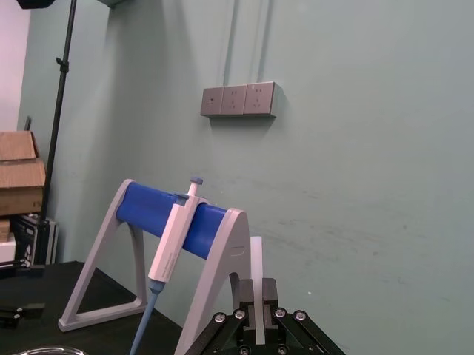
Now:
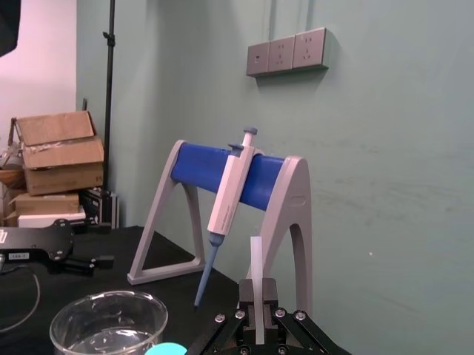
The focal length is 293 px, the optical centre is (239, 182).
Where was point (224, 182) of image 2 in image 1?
[168, 230]
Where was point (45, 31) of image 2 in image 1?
out of view
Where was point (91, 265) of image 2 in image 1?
[16, 316]
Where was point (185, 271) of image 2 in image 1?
[124, 314]
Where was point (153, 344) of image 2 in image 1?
out of view
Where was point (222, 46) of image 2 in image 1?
[179, 84]
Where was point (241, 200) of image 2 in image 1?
[183, 247]
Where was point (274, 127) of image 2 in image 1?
[224, 166]
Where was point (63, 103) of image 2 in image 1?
[4, 120]
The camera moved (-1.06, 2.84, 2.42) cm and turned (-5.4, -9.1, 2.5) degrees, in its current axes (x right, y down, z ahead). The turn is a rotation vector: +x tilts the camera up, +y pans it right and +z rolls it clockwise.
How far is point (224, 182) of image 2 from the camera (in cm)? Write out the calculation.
Match in image 1: (168, 230)
Lens distortion: small
Without the rotation = (168, 230) rotated by (5.4, 9.1, -2.5) degrees = (218, 203)
Parallax in y = 203 − 182 = 21 px
Pixels from centre = 203 − 182 = 21 px
Depth = (focal length × move down − pixels from centre × move ahead) ÷ parallax = (293 × 2.84 − 21 × 2.42) ÷ 21 = (832.12 − 50.82) ÷ 21 = 781.3 ÷ 21 = 37.2 cm
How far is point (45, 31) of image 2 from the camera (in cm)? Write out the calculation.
Match in image 1: out of view, so can't triangulate
Depth ≈ 212.4 cm
